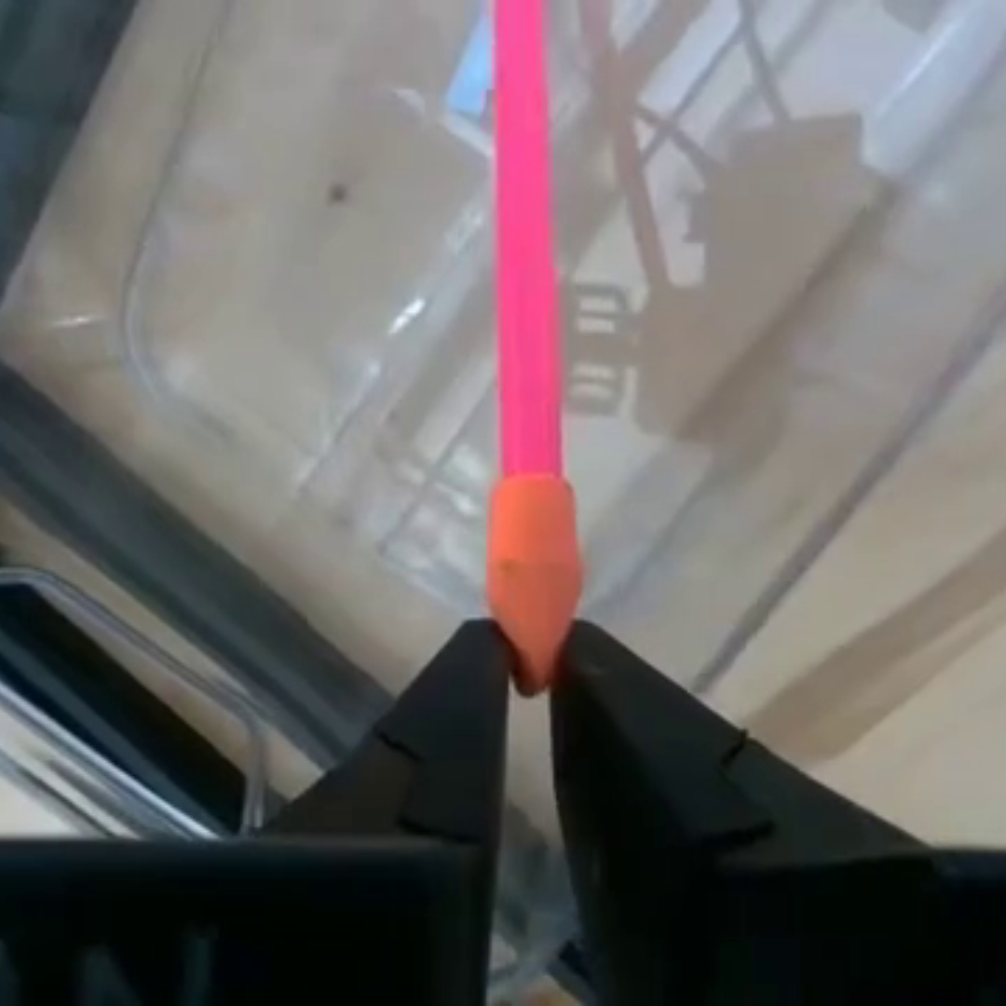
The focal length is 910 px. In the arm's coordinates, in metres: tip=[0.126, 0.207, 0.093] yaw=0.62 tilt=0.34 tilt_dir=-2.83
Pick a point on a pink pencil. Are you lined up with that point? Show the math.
Pink pencil: pixel (532, 546)
Spot straight below the gripper: (645, 483)
Gap right in the picture ≈ 0.001 m
Gap up in the picture ≈ 0.017 m, after correcting for the viewing angle (in raw pixels, the point is below the landing spot)
Picture right, in the arm's axes = (cos(yaw), sin(yaw)) = (cos(0.62), sin(0.62)) = (0.814, 0.581)
Picture up, in the arm's axes = (-sin(yaw), cos(yaw)) = (-0.581, 0.814)
Move = gap right × picture right + gap up × picture up = 0.001 × (0.814, 0.581) + 0.017 × (-0.581, 0.814) = (-0.009, 0.014) m
New position = tip + move = (0.126, 0.207) + (-0.009, 0.014) = (0.117, 0.221) m
Distance to move = √((-0.009)² + 0.014²) = 0.017 m
Lined up (within 0.02 m)? 0.017 < 0.02, so yes
